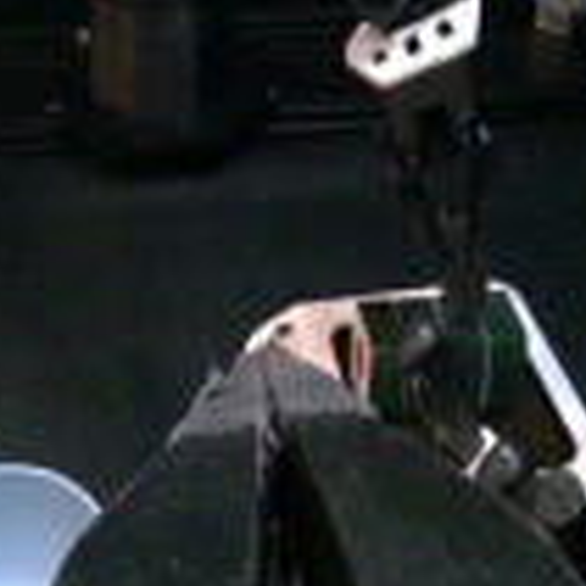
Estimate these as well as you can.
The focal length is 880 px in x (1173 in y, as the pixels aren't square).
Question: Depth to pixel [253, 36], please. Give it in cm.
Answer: 88

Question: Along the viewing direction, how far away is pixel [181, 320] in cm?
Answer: 59

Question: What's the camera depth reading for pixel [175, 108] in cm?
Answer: 71

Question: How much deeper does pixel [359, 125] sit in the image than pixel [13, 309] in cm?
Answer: 20

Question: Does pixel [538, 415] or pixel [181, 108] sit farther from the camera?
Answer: pixel [181, 108]

